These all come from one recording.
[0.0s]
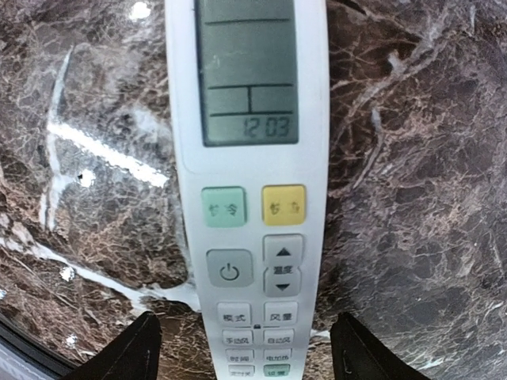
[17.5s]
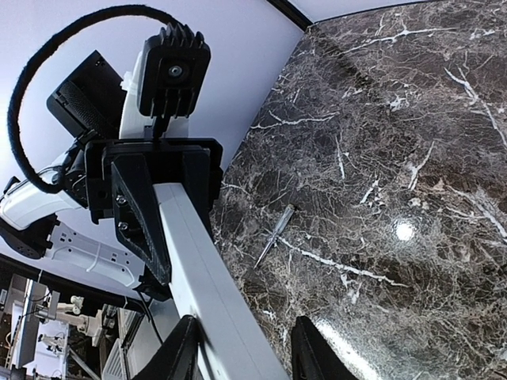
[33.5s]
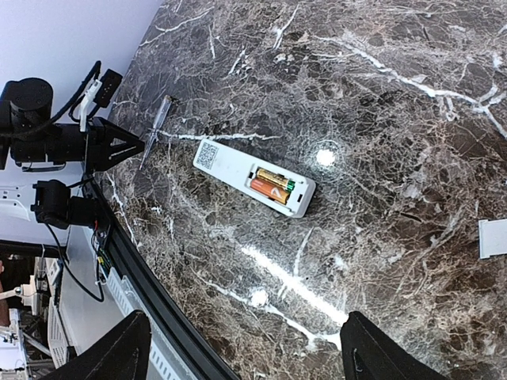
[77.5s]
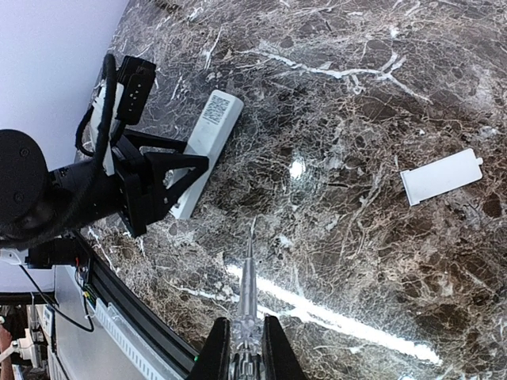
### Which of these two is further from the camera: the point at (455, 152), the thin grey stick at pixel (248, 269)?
The point at (455, 152).

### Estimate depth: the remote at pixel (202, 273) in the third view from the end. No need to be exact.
10 centimeters.

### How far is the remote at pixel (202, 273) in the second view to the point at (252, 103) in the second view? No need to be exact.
67 centimeters.

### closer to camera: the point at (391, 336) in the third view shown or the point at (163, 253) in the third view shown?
The point at (391, 336) in the third view shown.

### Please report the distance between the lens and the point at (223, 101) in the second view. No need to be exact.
69 centimeters.

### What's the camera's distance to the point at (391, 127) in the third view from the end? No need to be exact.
34 centimeters.

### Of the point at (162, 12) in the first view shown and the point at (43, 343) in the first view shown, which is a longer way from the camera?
The point at (43, 343) in the first view shown.

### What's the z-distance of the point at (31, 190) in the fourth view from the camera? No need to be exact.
12 centimeters.

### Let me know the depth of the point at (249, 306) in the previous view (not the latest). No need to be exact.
26 centimeters.

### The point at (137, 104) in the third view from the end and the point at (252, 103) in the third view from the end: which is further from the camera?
The point at (252, 103) in the third view from the end.

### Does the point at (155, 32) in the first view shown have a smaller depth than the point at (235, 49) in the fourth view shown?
Yes.

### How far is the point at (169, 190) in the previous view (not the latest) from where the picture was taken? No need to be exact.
37 centimeters.

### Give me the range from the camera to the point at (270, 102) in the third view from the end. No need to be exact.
66 centimeters.

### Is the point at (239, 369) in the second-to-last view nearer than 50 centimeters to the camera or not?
Yes.

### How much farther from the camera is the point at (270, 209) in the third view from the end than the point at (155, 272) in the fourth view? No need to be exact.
15 centimeters.

